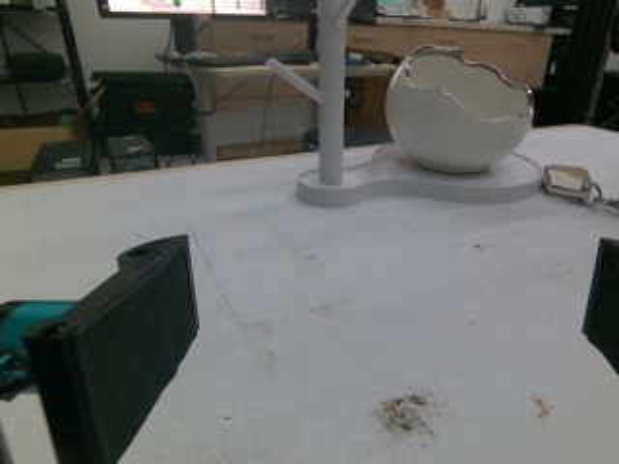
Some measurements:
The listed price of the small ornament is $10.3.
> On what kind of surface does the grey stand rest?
It rests on a white tabletop with some dark smudges and specks.
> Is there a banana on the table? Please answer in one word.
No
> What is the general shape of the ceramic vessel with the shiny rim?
Rounded, with a wavy open top.
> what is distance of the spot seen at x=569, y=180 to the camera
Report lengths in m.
approximately 0.369 m
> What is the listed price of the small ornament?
$10.3
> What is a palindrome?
A palindrome is a word or phrase that reads the same forwards and backwards.
